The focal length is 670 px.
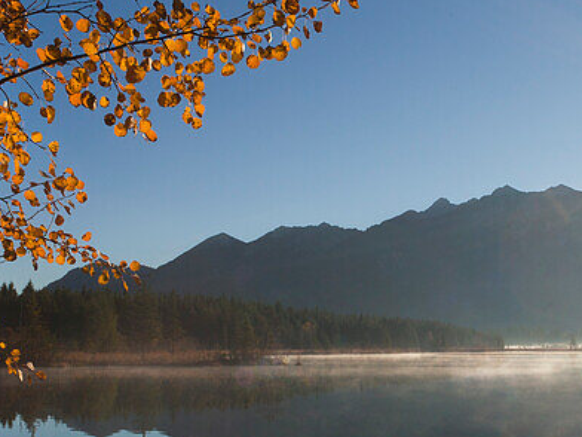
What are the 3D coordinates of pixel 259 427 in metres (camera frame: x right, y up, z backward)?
(-1.44, -10.21, -31.52)

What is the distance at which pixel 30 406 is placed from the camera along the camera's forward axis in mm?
43053

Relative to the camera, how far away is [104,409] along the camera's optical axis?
131 feet

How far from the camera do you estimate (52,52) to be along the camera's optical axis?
13.5ft

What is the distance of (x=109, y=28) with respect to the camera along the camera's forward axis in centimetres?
462

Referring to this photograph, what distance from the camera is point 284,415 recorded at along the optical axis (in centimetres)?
3587

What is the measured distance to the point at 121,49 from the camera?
4573 mm

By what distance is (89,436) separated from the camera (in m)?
30.0

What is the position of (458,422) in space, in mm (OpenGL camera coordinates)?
(8379, -10251, -31498)

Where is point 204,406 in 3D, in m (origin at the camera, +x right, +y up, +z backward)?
(-5.22, -11.90, -41.19)

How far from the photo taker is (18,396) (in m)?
51.5

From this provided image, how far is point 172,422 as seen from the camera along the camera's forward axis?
33891 millimetres

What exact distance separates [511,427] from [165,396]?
27613 mm
